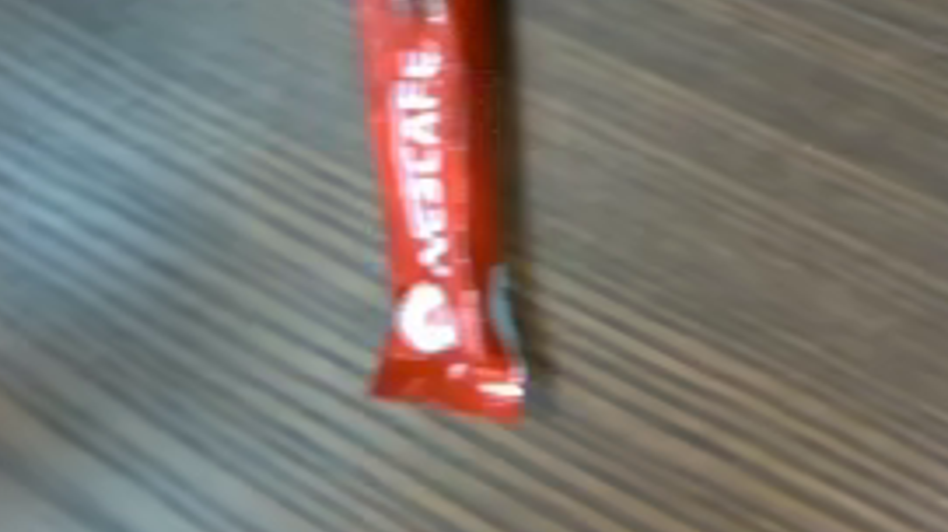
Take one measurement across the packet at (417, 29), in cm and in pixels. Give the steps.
Real size ~ 2.7 cm
Edge pixels: (362, 33), (494, 25)
Size in pixels = sqrt((494 - 362)**2 + (33 - 25)**2) = 132 px
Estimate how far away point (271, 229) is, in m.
0.26
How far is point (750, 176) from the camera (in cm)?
21.1
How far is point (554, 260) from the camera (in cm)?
23.3
